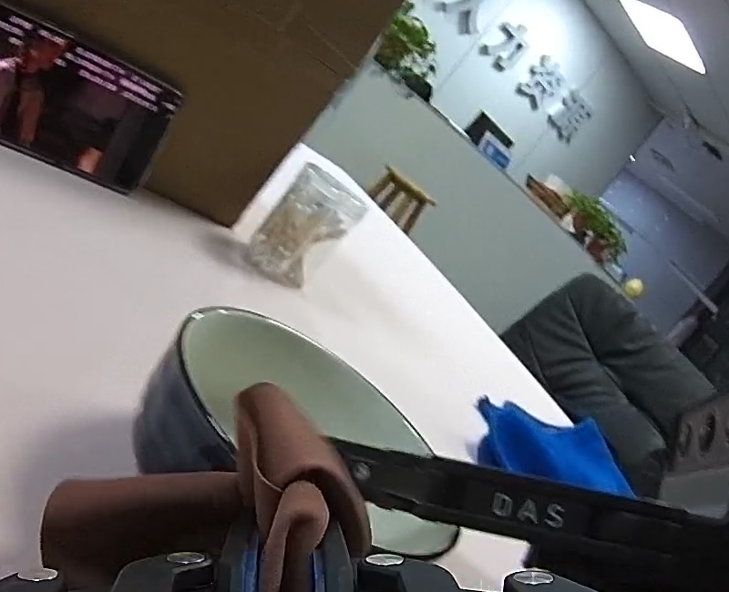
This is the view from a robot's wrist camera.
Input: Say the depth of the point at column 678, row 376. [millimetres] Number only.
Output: 1915
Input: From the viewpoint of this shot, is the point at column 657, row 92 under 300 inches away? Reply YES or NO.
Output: YES
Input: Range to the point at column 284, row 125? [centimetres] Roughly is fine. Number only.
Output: 49
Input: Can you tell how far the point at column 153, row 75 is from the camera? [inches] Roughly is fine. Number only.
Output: 16
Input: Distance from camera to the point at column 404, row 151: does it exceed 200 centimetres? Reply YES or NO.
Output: YES
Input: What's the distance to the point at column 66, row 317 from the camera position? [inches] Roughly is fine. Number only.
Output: 11
